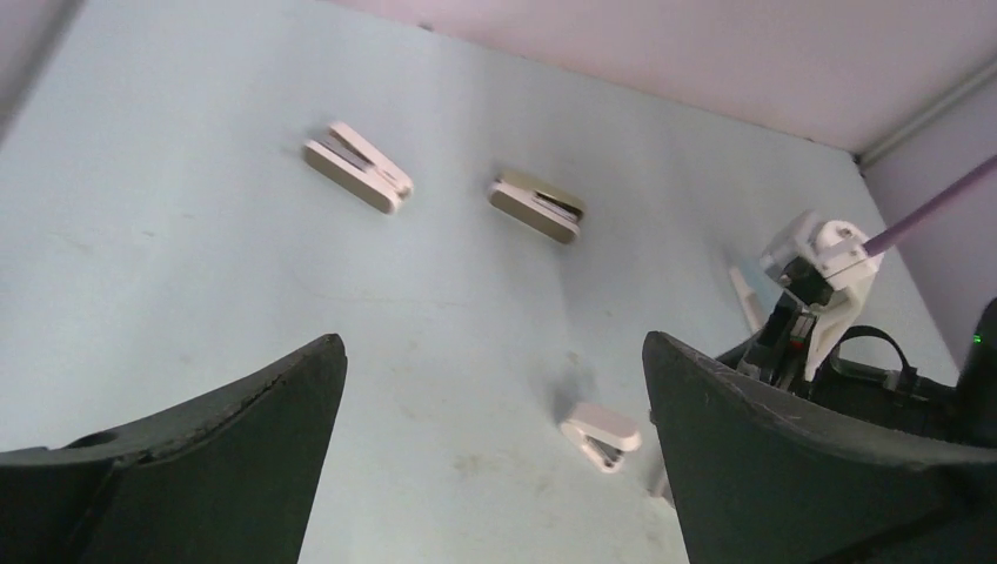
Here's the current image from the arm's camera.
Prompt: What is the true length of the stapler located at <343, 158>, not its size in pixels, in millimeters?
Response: About 104mm

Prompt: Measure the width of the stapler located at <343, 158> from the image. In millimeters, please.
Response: About 48mm

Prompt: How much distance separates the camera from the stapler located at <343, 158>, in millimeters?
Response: About 482mm

